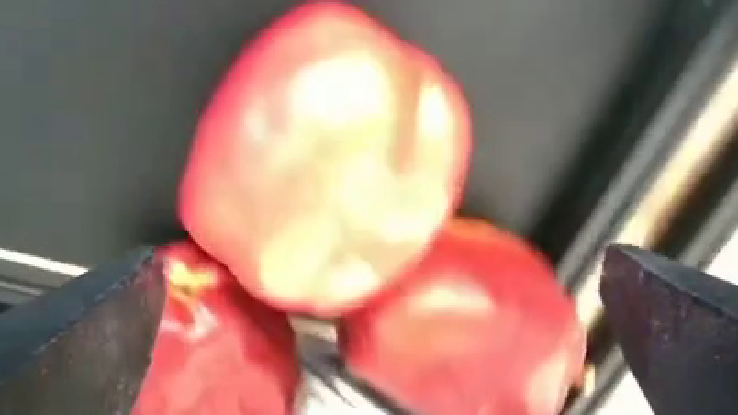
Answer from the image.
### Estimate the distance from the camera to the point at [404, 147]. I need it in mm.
Around 168 mm.

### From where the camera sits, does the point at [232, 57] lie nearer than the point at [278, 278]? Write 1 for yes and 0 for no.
0

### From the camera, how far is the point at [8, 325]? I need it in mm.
Roughly 72 mm.

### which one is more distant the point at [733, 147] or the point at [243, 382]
The point at [733, 147] is more distant.

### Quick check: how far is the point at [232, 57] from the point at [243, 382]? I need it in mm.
111 mm

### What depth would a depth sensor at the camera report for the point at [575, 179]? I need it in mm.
Estimated at 263 mm.

